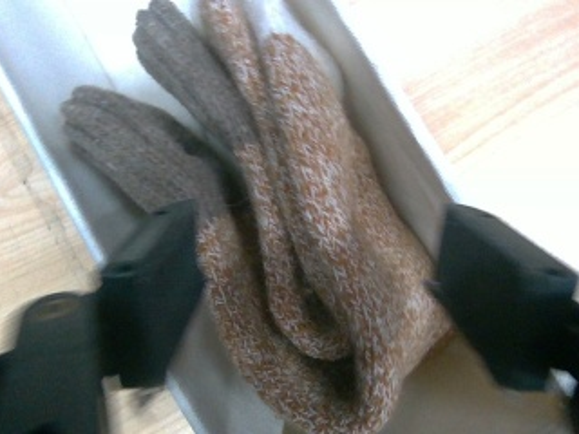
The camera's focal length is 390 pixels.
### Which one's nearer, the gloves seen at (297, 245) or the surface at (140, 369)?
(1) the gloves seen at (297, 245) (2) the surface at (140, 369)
(2)

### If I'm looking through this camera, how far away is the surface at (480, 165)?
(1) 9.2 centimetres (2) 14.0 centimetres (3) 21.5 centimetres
(3)

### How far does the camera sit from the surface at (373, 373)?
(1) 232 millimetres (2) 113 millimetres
(2)

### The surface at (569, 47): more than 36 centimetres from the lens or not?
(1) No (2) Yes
(1)

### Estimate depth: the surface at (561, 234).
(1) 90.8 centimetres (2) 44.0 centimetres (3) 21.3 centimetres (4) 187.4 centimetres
(3)

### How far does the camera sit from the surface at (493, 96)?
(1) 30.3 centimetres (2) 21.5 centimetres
(2)

